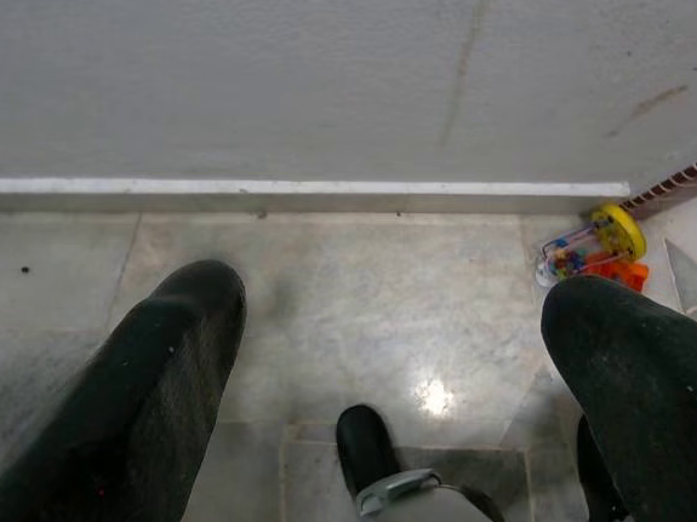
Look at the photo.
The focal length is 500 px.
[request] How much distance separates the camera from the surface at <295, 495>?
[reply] 65.6 centimetres.
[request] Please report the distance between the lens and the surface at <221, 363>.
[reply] 8.9 centimetres.
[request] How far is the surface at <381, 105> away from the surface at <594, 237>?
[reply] 43.4 centimetres.
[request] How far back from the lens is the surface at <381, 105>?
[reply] 45.4 centimetres.
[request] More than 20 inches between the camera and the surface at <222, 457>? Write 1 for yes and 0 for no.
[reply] 1
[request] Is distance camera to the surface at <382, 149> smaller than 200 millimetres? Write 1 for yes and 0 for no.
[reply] 0
